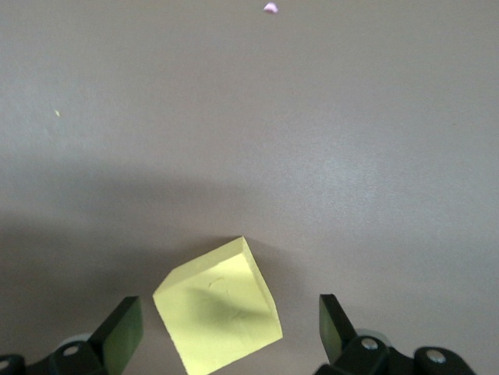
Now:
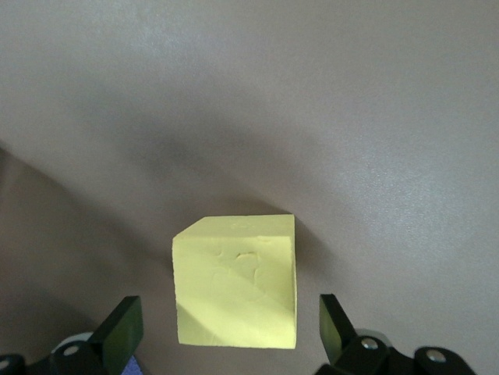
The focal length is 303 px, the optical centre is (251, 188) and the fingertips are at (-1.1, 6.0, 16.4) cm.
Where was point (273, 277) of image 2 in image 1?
[244, 289]
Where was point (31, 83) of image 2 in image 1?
out of view
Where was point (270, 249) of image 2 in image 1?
[232, 269]
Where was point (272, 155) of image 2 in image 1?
[207, 197]
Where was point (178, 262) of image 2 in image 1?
[164, 313]
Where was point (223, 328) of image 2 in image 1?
[222, 349]
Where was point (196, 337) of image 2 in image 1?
[203, 366]
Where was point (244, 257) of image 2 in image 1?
[215, 284]
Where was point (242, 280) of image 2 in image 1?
[221, 302]
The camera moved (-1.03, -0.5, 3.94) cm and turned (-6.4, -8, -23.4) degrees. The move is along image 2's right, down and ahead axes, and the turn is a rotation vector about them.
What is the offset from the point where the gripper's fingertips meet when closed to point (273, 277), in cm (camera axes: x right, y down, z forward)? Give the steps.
Same point in image 1: (244, 289)
Lens distortion: small
Corrected for the turn = (244, 289) rotated by (6.4, 8, 23.4) degrees = (253, 251)
Parallax in y = 251 - 277 = -26 px
Pixels from centre = 251 - 188 = 63 px
Depth = (focal length * move down - pixels from centre * move ahead) / parallax = (303 * (-0.5) - 63 * 3.94) / (-26) = (-151.5 - 248.22) / (-26) = -399.72 / (-26) = 15.4 cm
Right of the camera = (x - centre x) * depth / focal length = (273 - 251) * 15.4 / 303 = 1.1 cm
Down from the camera = (y - centre y) * depth / focal length = (277 - 188) * 15.4 / 303 = 4.5 cm
From the fingertips = (right, down, depth) - fingertips = (1.1, 4.5, 15.4) - (-1.1, 6.0, 16.4) = (2.2, -1.5, -1.0) cm
Would the fingertips close on that exact spot? maybe
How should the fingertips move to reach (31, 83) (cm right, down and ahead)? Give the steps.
Same point in image 1: out of view, so can't triangulate
Depth by eye: about 21.9 cm
Right of the camera: about -16.1 cm
Down from the camera: about -7.7 cm
From the fingertips = (right, down, depth) - fingertips = (-16.1, -7.7, 21.9) - (-1.1, 6.0, 16.4) = (-15.0, -13.7, 5.5) cm
Would the fingertips close on that exact spot? no
